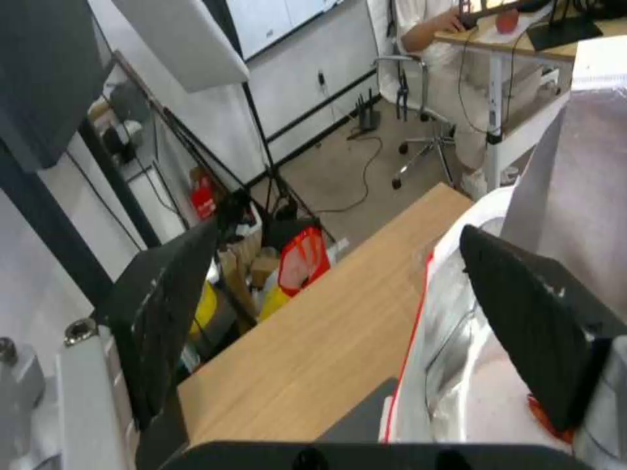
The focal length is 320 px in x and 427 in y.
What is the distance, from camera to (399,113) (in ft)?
6.754

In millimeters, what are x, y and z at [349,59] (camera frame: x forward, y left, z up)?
(2862, -332, 1208)

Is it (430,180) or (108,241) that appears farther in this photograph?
(430,180)

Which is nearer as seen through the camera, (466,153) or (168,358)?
(168,358)

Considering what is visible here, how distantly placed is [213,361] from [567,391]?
0.688 m

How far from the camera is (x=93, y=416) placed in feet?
0.201

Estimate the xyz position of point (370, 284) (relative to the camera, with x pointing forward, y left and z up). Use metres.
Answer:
(0.671, -0.121, -0.073)

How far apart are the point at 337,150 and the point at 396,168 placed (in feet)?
2.075

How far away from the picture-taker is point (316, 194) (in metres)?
2.474

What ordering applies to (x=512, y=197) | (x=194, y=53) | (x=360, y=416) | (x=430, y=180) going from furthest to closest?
(x=430, y=180) > (x=194, y=53) > (x=360, y=416) > (x=512, y=197)

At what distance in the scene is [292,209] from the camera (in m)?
2.237

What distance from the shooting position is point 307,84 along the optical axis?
2.809 meters

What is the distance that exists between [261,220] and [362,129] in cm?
122.6

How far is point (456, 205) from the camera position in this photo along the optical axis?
2.383 ft

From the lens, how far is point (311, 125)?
9.665 feet

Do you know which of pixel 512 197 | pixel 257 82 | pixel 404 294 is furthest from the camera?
pixel 257 82

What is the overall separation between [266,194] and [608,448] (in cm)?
263.8

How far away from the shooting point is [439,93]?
5.520ft

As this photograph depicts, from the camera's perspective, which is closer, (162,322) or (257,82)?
(162,322)

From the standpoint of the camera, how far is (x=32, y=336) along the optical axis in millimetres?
593

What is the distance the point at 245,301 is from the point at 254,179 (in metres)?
1.394

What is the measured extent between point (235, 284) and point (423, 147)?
161.2 cm

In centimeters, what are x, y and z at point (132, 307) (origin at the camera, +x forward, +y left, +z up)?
(8.1, 4.6, -1.3)
